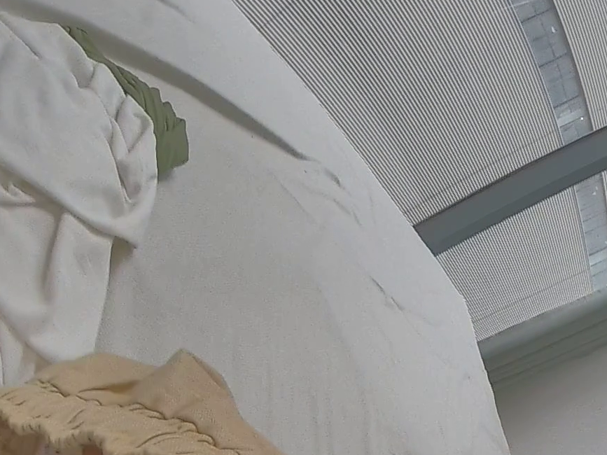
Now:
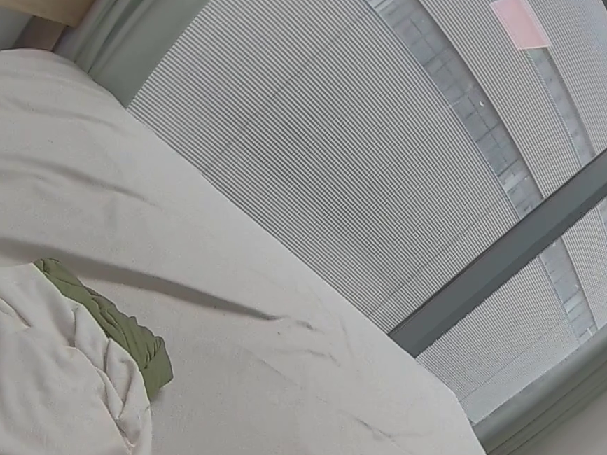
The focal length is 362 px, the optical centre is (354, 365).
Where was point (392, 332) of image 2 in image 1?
[414, 224]
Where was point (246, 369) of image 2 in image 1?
[264, 191]
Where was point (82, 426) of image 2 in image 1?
[79, 149]
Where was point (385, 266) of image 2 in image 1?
[419, 156]
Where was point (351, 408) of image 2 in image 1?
[364, 270]
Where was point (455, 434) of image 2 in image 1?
[461, 336]
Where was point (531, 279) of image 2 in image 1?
[565, 207]
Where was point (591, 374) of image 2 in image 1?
[600, 322]
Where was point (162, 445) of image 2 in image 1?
[162, 223]
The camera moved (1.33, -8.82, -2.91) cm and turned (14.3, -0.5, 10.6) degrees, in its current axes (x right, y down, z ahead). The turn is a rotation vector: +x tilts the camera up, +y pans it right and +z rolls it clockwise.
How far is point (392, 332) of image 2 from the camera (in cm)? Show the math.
In image 1: (414, 224)
Lens distortion: too large to triangulate
Depth ≈ 158.7 cm
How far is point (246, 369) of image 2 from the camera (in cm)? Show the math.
In image 1: (264, 191)
Lens distortion: too large to triangulate
Depth ≈ 48.0 cm
